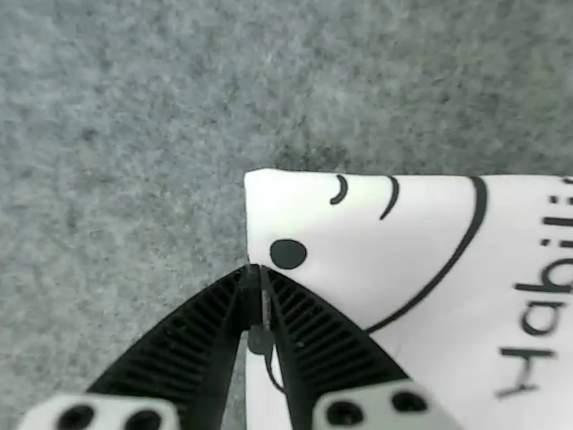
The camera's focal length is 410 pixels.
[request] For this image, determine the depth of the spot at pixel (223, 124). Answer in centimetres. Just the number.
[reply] 12.5
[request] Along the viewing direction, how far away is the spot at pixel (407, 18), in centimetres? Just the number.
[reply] 12.1
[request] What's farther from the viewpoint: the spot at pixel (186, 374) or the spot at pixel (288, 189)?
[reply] spot at pixel (288, 189)
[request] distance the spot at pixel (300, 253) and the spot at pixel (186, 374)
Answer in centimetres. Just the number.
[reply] 5.1
